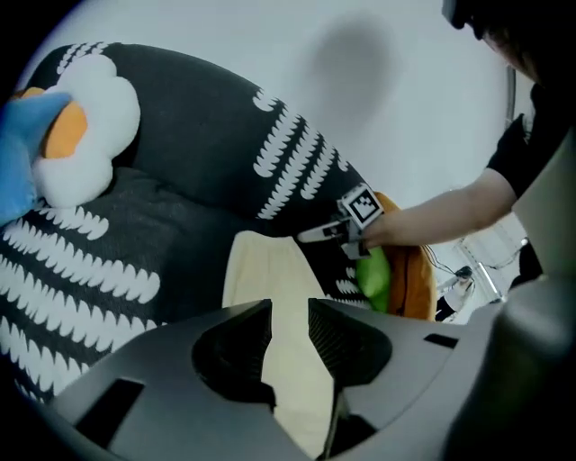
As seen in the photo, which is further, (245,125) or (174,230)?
(245,125)

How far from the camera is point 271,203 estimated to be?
347 mm

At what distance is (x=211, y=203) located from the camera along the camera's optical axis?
11.84 inches

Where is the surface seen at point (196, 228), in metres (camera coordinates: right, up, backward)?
(-0.181, 0.007, -0.243)

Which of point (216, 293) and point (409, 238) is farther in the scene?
point (409, 238)

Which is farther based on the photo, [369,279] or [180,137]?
[369,279]

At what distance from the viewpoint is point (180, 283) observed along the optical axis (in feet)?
0.545

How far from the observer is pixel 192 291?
0.563 ft

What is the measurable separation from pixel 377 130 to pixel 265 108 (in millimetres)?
373

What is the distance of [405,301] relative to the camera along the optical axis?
238 millimetres

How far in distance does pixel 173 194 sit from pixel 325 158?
1.252ft

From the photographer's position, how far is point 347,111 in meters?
0.297

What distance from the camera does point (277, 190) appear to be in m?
0.334

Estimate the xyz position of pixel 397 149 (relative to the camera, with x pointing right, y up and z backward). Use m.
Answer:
(0.432, 0.326, -0.401)

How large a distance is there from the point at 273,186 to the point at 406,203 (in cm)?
79.6

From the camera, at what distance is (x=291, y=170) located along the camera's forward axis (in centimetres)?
31.9

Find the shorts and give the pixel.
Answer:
(270, 280)

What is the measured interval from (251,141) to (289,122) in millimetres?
100

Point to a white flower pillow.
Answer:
[86, 116]
